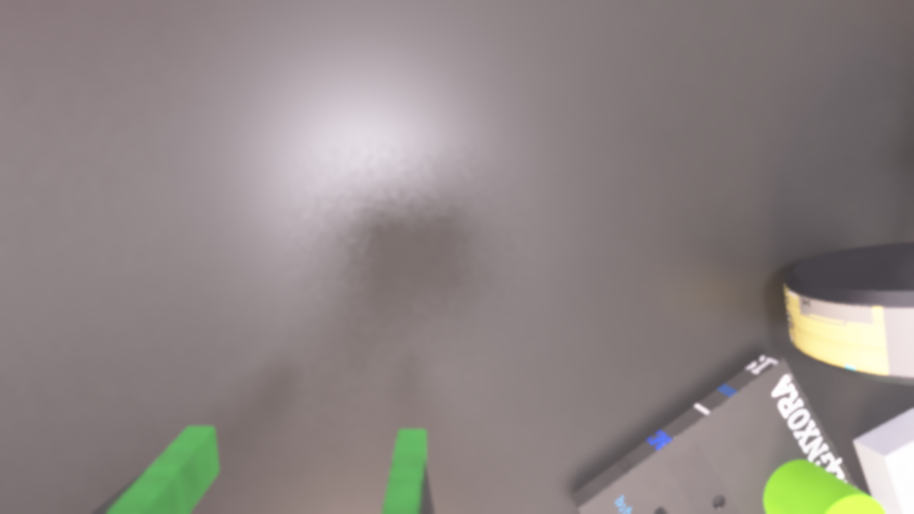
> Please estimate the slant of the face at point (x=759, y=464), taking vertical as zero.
90°.
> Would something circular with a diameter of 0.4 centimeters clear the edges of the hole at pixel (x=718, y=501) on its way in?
Yes.
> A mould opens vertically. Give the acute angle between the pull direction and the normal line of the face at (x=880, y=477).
90°.
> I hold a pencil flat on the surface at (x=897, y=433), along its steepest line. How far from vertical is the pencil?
0°.
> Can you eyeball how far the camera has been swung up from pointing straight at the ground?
10°.
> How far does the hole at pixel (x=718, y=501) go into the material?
0.3 centimeters.
